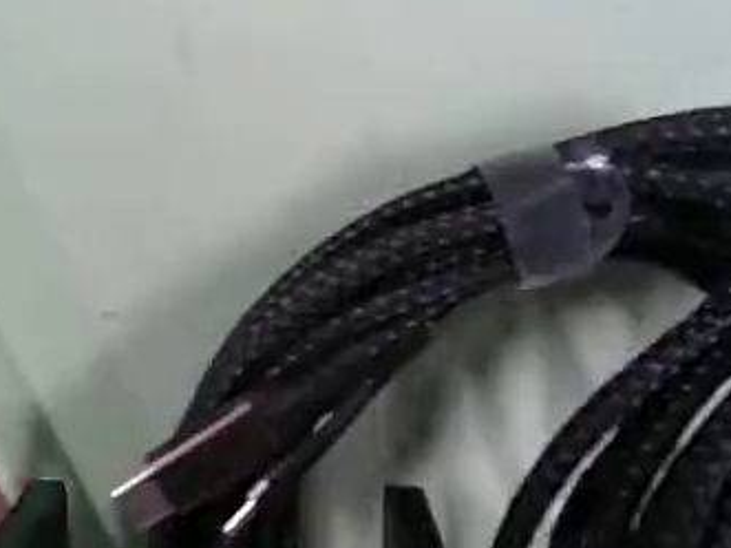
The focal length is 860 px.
lens-to-surface at (107,186) distance:
15.5 cm
the surface at (102,535) z distance from camera:
17.3 cm
distance between the surface at (425,122) and the surface at (495,87):
1.4 cm
the surface at (250,451) depth value:
13.7 cm
